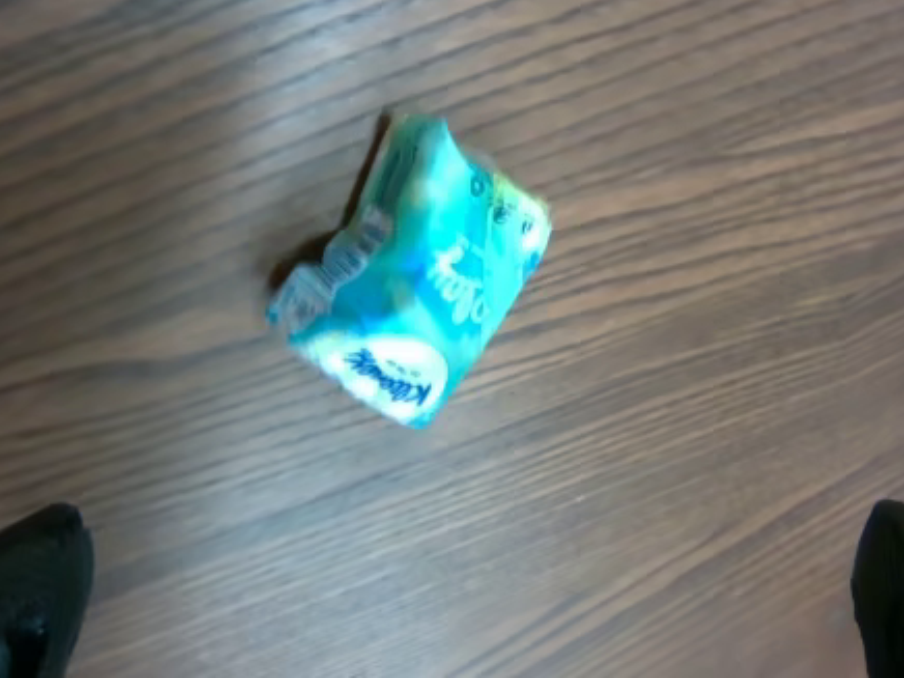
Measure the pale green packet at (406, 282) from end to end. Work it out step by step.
Physical span ≈ 6.6 cm
Endpoints: (340, 380), (485, 166)
Span in the image = √((485 - 340)² + (380 - 166)²) = 258 px
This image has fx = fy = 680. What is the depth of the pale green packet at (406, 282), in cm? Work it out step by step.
Depth = focal length · physical span / span in the image = 680 · 6.6 / 258 = 17.4 cm
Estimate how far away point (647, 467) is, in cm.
26.2
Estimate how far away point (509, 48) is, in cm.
18.9
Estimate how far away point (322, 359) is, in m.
0.170
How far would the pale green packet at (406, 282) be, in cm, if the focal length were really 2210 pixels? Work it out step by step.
Depth = focal length · physical span / span in the image = 2210 · 6.6 / 258 = 56.5 cm
